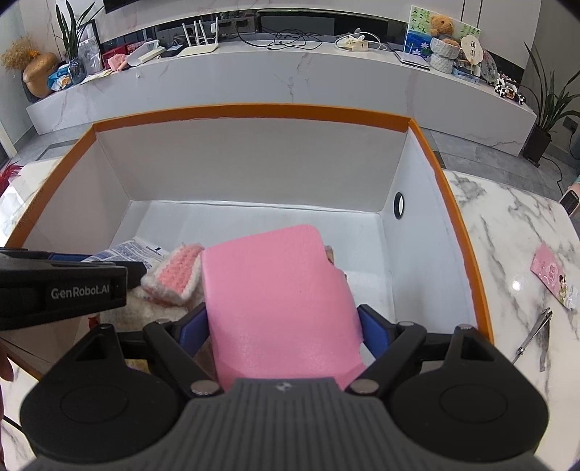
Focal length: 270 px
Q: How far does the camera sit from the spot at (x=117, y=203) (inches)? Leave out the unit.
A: 10.2
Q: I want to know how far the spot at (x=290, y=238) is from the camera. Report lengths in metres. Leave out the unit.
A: 0.138
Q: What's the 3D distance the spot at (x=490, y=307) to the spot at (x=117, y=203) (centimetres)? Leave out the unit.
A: 40.8
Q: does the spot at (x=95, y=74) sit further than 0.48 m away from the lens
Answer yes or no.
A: yes
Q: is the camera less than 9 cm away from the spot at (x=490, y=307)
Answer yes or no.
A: no
